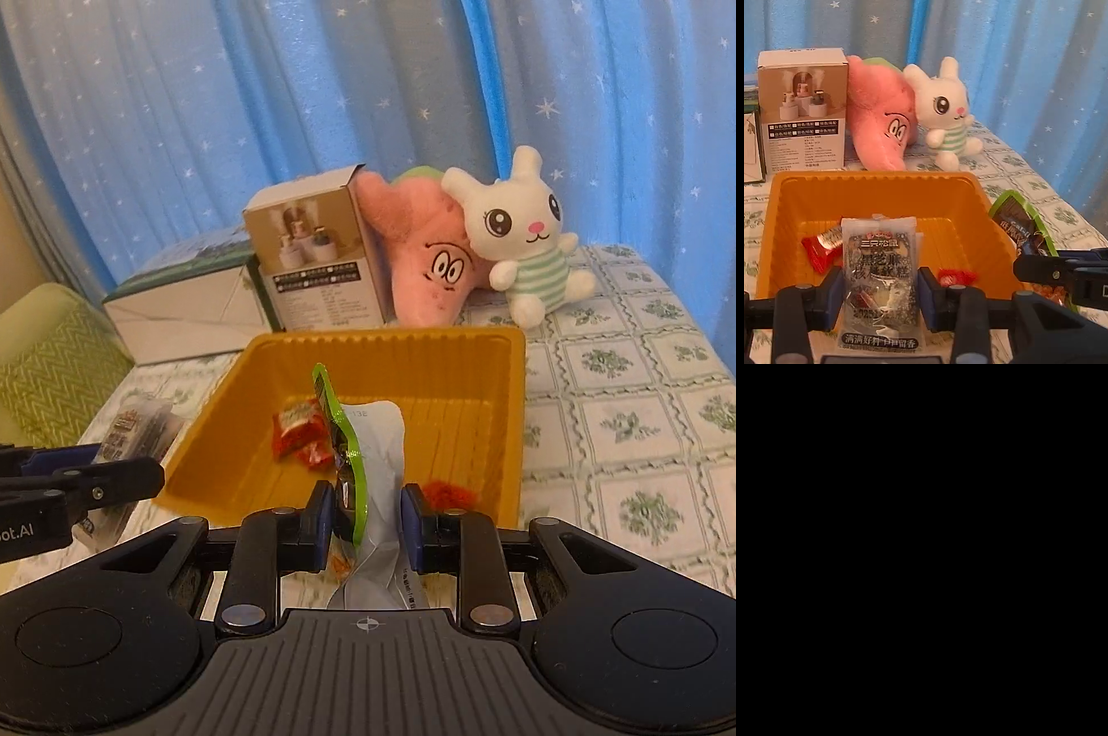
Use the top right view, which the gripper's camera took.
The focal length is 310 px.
<question>Guess how far the pink star plush at x=886, y=119 is from the lens. No need to be exact. Use a full sentence.</question>
<answer>In this image, the depth of the pink star plush at x=886, y=119 is roughly 0.50 m.</answer>
<question>From the camera, how far is the white rabbit plush at x=948, y=112? No need to be exact. Use a full sentence.</question>
<answer>The white rabbit plush at x=948, y=112 lies at roughly 0.50 m from the camera.</answer>
<question>What's the range from the camera to the orange tray at x=874, y=189? No need to be exact. Use a full sentence.</question>
<answer>In this image, the depth of the orange tray at x=874, y=189 is roughly 0.40 m.</answer>
<question>Is the spot at x=747, y=232 more in the foreground than the small humidifier box at x=804, y=112?</question>
<answer>Yep.</answer>
<question>I'd like the distance from the camera to the spot at x=906, y=235. No need to be exact. Use a full sentence.</question>
<answer>The spot at x=906, y=235 sits 0.16 m from the camera.</answer>
<question>If I'm looking through this camera, how far away is the spot at x=819, y=163? No need to be exact. Use a full sentence.</question>
<answer>In this image, the depth of the spot at x=819, y=163 is roughly 0.49 m.</answer>
<question>At what distance from the camera does the spot at x=823, y=49 appear? No need to be exact. Use a full sentence.</question>
<answer>The spot at x=823, y=49 sits 0.45 m from the camera.</answer>
